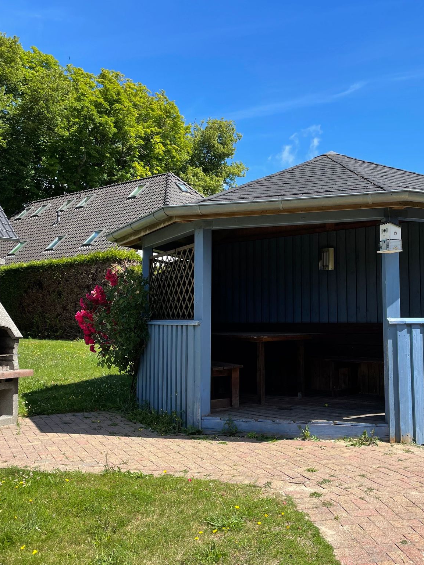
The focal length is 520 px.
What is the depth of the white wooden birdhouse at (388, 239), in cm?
512.9
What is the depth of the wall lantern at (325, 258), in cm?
782.8
